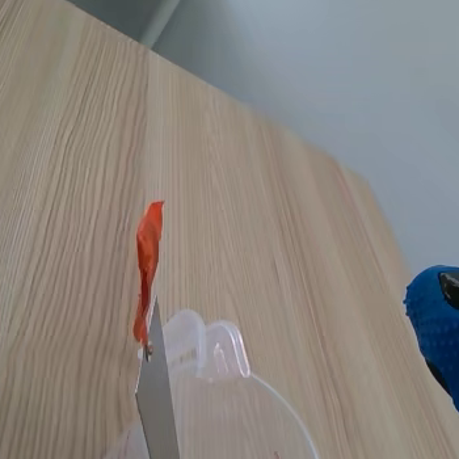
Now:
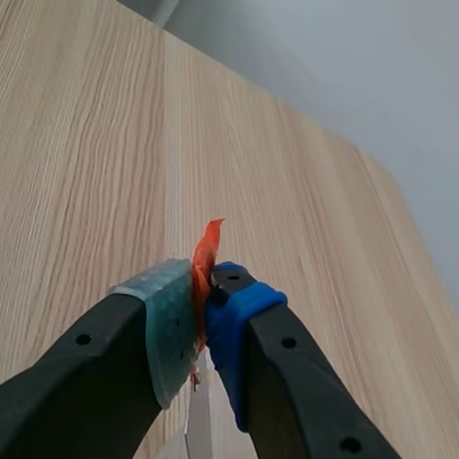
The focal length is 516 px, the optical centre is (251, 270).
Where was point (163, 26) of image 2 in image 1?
[149, 47]
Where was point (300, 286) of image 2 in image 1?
[275, 287]
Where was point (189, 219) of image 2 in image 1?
[167, 225]
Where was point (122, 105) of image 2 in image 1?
[105, 119]
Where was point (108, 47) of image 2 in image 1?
[93, 65]
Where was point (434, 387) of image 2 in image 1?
[405, 385]
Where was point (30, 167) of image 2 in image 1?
[16, 175]
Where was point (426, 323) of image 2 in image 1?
[400, 325]
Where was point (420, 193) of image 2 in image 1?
[401, 203]
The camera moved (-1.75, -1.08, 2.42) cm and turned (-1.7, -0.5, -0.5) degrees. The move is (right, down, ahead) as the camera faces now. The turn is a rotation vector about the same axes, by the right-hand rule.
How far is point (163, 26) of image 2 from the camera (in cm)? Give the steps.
Same point in image 1: (149, 47)
Lens distortion: small
Corrected for the turn = (149, 47) rotated by (1.7, 0.5, 0.5) degrees = (154, 28)
Shift in x = 154 - 163 = -9 px, too small to triangulate
Depth ≈ 115.6 cm
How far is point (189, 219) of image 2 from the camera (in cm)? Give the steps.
Same point in image 1: (167, 225)
Lens distortion: small
Corrected for the turn = (167, 225) rotated by (1.7, 0.5, 0.5) degrees = (172, 209)
Shift in x = 172 - 189 = -17 px
Pixels from centre = 172 - 251 = -79 px
Depth = (focal length · move right - pixels from centre · move ahead) / shift = (516 · (-1.75) - (-79) · 2.42) / (-17) = (-903 - (-191.18)) / (-17) = -711.82 / (-17) = 41.9 cm
